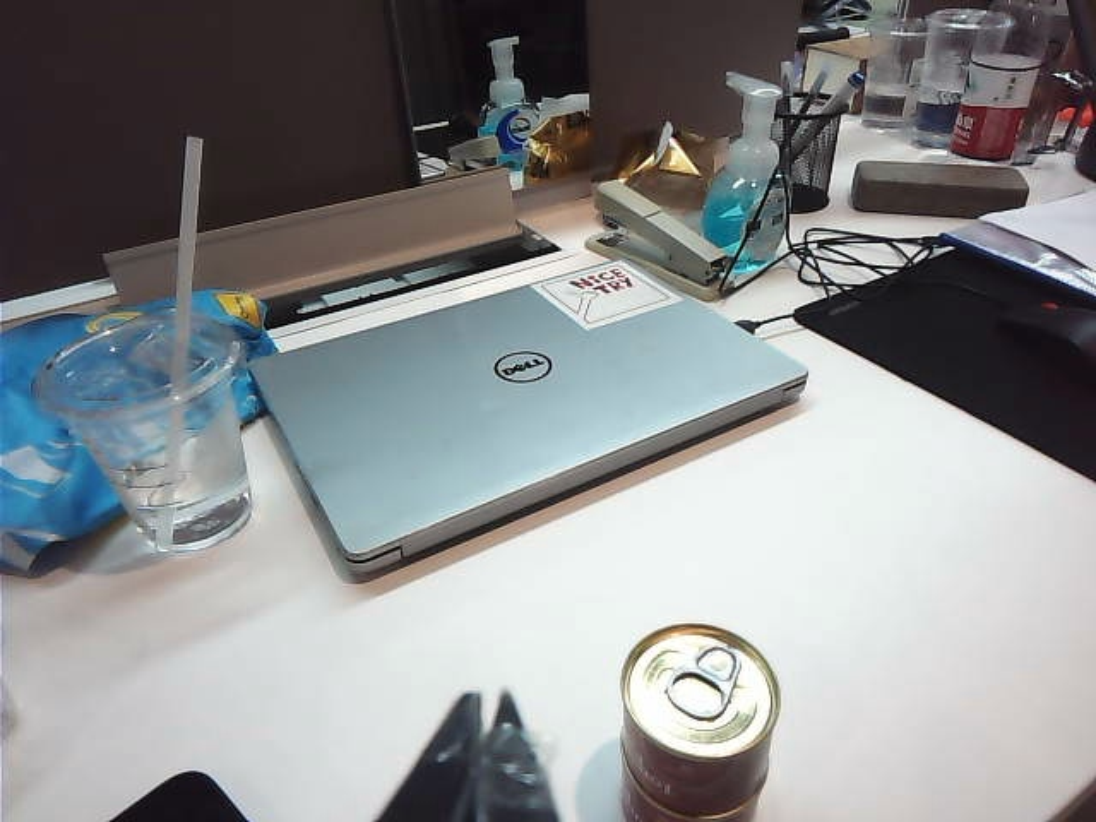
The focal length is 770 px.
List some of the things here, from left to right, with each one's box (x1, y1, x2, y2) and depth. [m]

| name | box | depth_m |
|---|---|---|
| blue snack bag | [0, 289, 276, 572] | 0.429 |
| clear plastic cup | [34, 310, 250, 553] | 0.390 |
| silver laptop | [252, 262, 807, 579] | 0.472 |
| plastic bottle | [478, 36, 539, 170] | 0.958 |
| gold foil wrapper | [524, 111, 591, 182] | 0.873 |
| gray stapler | [586, 180, 740, 300] | 0.691 |
| gold foil wrapper | [615, 123, 728, 214] | 0.737 |
| small tin can | [622, 623, 779, 817] | 0.267 |
| plastic bottle | [702, 72, 788, 274] | 0.661 |
| black mesh pen holder | [772, 94, 848, 214] | 0.766 |
| black mouse pad | [795, 250, 1096, 480] | 0.604 |
| gray whiteboard eraser | [851, 161, 1029, 217] | 0.782 |
| clear plastic cup | [861, 17, 926, 128] | 0.982 |
| clear plastic cup | [913, 9, 1012, 147] | 0.859 |
| plastic bottle | [950, 0, 1050, 161] | 0.780 |
| black computer mouse | [998, 301, 1096, 372] | 0.540 |

